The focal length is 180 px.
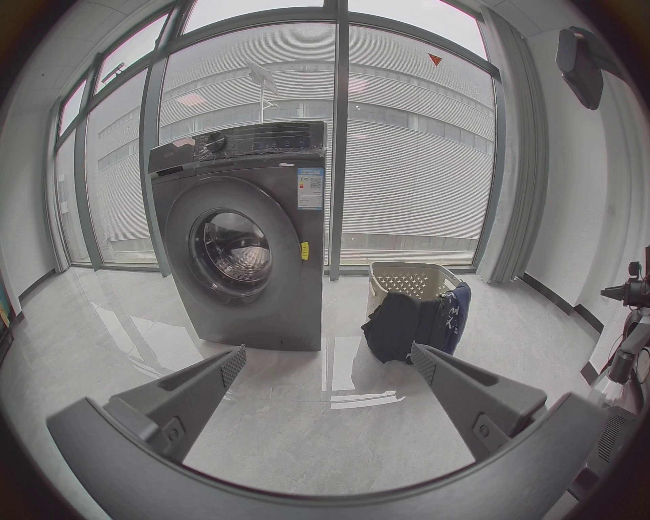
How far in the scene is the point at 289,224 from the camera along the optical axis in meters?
0.434

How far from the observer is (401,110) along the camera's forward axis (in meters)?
0.944

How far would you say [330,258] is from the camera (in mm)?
1223

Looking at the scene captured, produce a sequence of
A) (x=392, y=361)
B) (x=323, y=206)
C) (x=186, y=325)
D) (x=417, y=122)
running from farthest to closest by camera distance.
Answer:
(x=417, y=122), (x=186, y=325), (x=392, y=361), (x=323, y=206)

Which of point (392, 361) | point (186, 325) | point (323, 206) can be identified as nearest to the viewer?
point (323, 206)

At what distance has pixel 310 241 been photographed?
0.499 m

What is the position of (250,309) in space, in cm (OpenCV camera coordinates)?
(-24.8, 17.1, 55.7)

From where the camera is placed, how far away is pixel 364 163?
1.107 metres

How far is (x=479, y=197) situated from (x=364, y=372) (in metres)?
1.709

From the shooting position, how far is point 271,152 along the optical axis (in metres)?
0.390

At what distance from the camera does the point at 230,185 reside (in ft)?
1.303

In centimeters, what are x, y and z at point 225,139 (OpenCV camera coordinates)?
(-25.9, -31.6, 37.2)

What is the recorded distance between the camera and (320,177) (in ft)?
1.404

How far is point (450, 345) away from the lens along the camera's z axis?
21.36 inches

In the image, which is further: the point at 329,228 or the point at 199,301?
the point at 329,228

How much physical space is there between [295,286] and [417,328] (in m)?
0.444

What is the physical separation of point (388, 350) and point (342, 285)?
0.699m

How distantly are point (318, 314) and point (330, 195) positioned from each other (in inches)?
30.61

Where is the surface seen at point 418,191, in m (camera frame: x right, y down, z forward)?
(0.721, -0.517, 1.198)

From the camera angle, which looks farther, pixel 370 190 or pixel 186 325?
pixel 370 190

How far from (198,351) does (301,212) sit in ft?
2.538

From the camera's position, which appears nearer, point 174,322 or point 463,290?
point 463,290

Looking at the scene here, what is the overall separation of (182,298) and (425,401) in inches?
40.29
